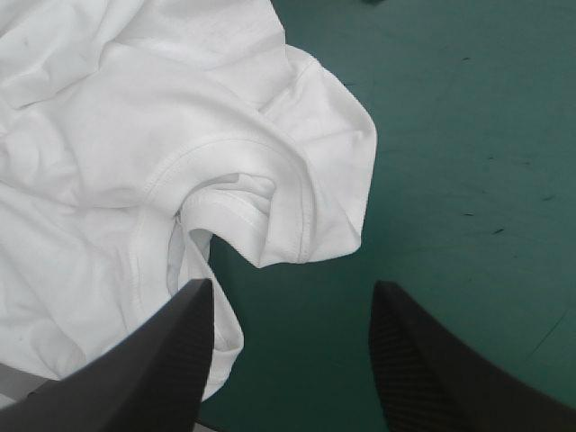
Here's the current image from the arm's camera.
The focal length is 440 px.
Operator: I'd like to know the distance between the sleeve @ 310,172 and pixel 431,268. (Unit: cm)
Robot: 9.3 centimeters.
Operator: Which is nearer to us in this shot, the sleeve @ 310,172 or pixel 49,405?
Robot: Pixel 49,405.
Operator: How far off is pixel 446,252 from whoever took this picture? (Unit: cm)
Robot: 26.1 centimeters.
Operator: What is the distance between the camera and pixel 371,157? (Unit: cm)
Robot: 25.3 centimeters.
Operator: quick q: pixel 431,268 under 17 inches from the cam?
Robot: Yep.
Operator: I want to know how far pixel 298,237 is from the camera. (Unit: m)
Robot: 0.239 meters.
